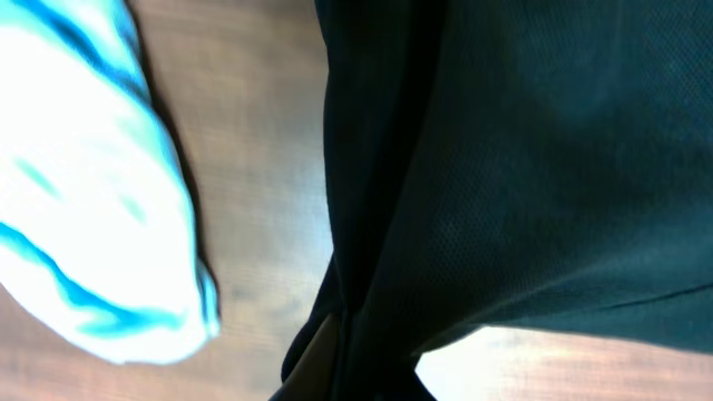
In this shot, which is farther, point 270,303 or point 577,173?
point 270,303

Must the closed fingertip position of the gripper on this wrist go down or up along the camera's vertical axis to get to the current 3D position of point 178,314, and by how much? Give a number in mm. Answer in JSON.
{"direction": "down", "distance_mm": 36}

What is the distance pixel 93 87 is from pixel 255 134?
65 mm

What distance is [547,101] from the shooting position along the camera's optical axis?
0.138m

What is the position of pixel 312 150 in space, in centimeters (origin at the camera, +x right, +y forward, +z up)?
(-2.1, 17.1, 2.4)

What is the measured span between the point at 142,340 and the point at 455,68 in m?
0.240

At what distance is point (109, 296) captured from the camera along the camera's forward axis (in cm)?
21.3

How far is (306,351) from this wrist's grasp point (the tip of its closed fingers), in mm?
27

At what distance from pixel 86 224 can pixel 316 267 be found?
0.118 m

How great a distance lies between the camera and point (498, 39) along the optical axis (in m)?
0.128

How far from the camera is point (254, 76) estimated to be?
6.11 inches

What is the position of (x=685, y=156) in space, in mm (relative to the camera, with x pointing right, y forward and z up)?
(130, 142, 18)

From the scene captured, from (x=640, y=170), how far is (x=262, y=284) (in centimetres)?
20.2

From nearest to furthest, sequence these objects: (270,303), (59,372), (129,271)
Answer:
1. (129,271)
2. (270,303)
3. (59,372)

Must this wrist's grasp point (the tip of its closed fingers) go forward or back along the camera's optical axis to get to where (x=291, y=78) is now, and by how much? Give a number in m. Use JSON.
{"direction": "forward", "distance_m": 0.059}

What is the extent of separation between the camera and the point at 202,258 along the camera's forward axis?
219 mm

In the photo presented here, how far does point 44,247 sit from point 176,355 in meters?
0.104

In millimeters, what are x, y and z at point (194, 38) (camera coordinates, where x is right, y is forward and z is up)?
(-68, 150, 68)

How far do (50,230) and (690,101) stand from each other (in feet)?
0.936

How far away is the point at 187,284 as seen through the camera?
0.683 feet

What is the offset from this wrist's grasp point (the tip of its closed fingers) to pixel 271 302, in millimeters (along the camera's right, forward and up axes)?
(-55, 138, -31)

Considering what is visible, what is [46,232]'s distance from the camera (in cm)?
18.2

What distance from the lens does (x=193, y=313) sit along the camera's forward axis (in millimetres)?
223

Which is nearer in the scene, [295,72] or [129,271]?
[295,72]

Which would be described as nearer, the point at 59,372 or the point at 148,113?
the point at 148,113

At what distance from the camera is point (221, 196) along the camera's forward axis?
0.192 m

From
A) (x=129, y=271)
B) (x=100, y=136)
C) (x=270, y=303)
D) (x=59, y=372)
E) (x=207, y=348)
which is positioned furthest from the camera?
(x=59, y=372)
